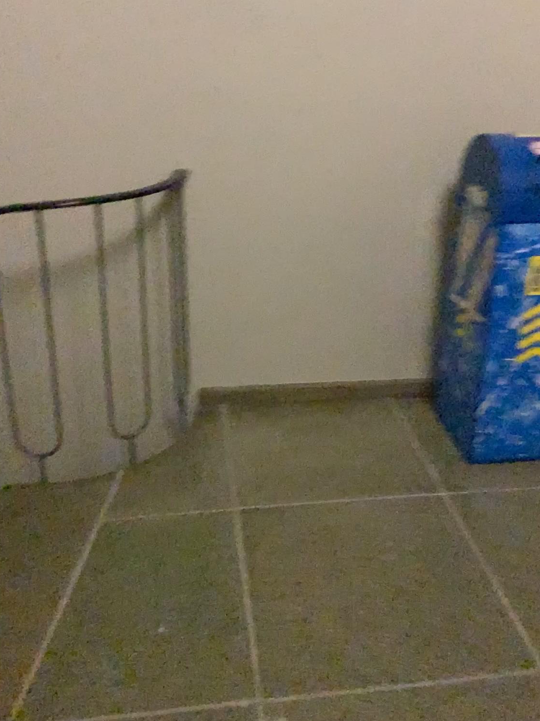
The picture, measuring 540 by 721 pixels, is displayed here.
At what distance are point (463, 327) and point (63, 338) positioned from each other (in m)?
1.43

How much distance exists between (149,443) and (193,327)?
0.46 m

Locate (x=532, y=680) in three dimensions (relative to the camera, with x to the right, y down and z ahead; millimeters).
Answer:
(606, 739, 1782)

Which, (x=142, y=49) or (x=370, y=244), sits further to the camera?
(x=370, y=244)

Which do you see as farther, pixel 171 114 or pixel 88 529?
pixel 171 114

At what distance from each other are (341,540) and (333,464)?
0.42 meters

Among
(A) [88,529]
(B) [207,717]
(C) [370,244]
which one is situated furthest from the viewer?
(C) [370,244]

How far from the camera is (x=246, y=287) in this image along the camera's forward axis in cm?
286

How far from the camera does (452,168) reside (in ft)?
9.15

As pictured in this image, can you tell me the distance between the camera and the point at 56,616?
1.97 metres

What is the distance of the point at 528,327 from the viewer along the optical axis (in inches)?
98.5

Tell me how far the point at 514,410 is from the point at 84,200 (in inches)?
61.4

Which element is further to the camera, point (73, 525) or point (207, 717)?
point (73, 525)

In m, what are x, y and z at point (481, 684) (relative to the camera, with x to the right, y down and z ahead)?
(0.49, 0.74, 1.78)

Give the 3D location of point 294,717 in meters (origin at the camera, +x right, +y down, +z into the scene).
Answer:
(0.05, 0.77, 1.70)

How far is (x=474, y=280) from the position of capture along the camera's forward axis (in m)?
2.42

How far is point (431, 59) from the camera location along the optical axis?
8.51 ft

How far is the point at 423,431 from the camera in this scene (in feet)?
9.37

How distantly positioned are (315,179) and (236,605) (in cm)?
149

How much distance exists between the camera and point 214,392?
3.03 meters

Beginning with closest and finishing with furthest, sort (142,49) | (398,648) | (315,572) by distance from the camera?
(398,648), (315,572), (142,49)

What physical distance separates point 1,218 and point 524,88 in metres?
1.88

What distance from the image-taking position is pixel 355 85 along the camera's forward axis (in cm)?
260
